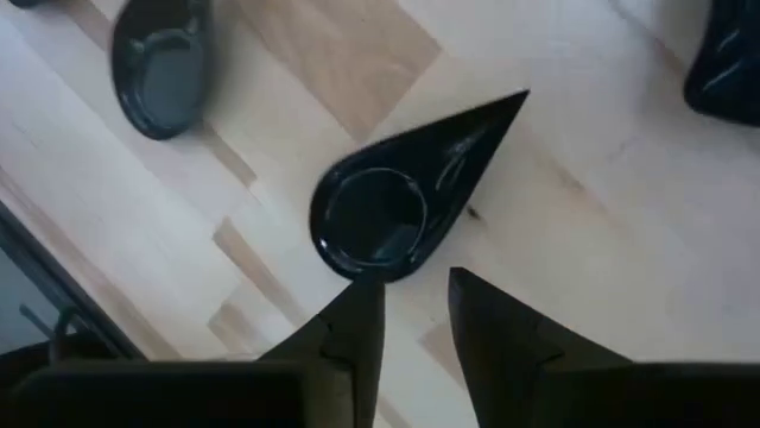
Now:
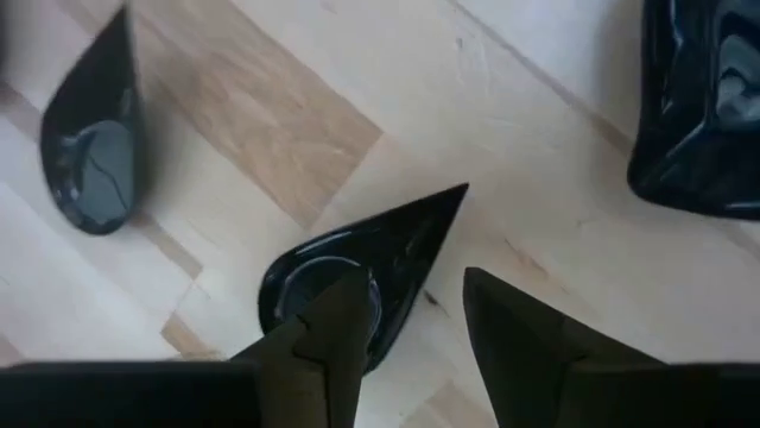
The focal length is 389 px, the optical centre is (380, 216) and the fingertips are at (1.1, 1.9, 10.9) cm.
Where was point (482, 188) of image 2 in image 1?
[535, 105]
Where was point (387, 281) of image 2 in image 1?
[433, 193]
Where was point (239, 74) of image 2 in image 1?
out of view
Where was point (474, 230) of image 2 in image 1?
[522, 146]
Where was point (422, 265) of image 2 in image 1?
[469, 180]
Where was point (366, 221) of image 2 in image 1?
[416, 131]
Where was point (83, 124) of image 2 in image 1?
[151, 30]
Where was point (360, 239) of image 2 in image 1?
[409, 151]
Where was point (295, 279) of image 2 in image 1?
[344, 188]
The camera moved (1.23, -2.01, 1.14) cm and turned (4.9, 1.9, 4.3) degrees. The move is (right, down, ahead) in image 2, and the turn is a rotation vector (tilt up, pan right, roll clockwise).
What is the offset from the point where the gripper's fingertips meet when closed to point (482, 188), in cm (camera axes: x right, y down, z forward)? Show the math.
Match in image 1: (535, 105)
Lens distortion: small
Corrected for the turn = (535, 105) rotated by (-4.9, -1.9, -4.3) degrees = (510, 131)
Parallax in y = 131 - 188 = -57 px
Pixels from centre = 131 - 216 = -85 px
Depth = (focal length * move down - pixels from centre * move ahead) / parallax = (389 * (-2.01) - (-85) * 1.14) / (-57) = (-781.89 - (-96.9)) / (-57) = -684.99 / (-57) = 12.0 cm
Right of the camera = (x - centre x) * depth / focal length = (482 - 380) * 12.0 / 389 = 3.1 cm
Down from the camera = (y - centre y) * depth / focal length = (188 - 216) * 12.0 / 389 = -0.9 cm
Offset = (right, down, depth) - fingertips = (3.1, -0.9, 12.0) - (1.1, 1.9, 10.9) = (2.0, -2.8, 1.1) cm
Between the fingers? no
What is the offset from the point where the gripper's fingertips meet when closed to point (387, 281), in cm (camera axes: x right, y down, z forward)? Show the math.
Match in image 1: (433, 193)
Lens distortion: small
Corrected for the turn = (433, 193) rotated by (-4.9, -1.9, -4.3) degrees = (419, 223)
Parallax in y = 223 - 281 = -58 px
Pixels from centre = 223 - 216 = 7 px
Depth = (focal length * move down - pixels from centre * move ahead) / parallax = (389 * (-2.01) - 7 * 1.14) / (-58) = (-781.89 - 7.98) / (-58) = -789.87 / (-58) = 13.6 cm
Right of the camera = (x - centre x) * depth / focal length = (387 - 380) * 13.6 / 389 = 0.2 cm
Down from the camera = (y - centre y) * depth / focal length = (281 - 216) * 13.6 / 389 = 2.3 cm
Offset = (right, down, depth) - fingertips = (0.2, 2.3, 13.6) - (1.1, 1.9, 10.9) = (-0.9, 0.4, 2.7) cm
Between the fingers? no
